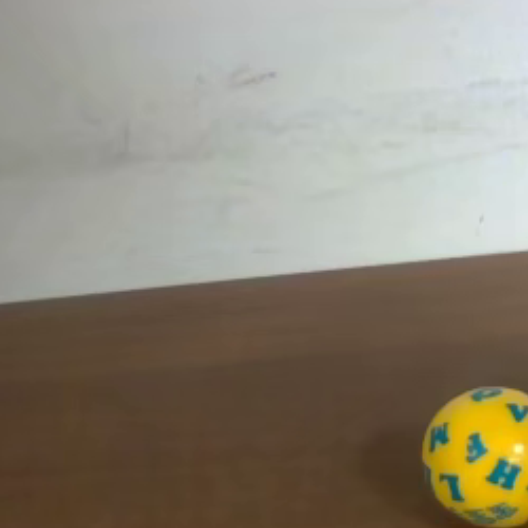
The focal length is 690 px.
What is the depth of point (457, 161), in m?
0.593
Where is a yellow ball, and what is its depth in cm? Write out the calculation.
Pixel: (493, 450)
Opposite edges: (496, 387), (496, 526)
Size in the image = 526 − 387 = 139 px
Actual size ≈ 6.6 cm
Depth = focal length × actual size ÷ size in the image = 690 × 6.6 ÷ 139 = 32.8 cm
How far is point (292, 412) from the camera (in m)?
0.447
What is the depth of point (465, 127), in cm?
58.0
